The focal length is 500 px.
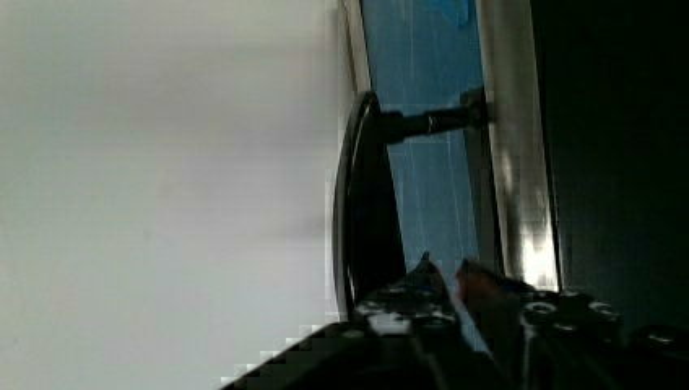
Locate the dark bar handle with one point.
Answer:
(366,202)

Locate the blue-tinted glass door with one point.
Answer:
(421, 98)

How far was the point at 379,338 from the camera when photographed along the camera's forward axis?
11.0 cm

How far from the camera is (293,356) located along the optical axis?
0.097 meters

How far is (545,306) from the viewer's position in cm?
12.9

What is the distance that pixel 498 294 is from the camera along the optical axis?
0.148 metres
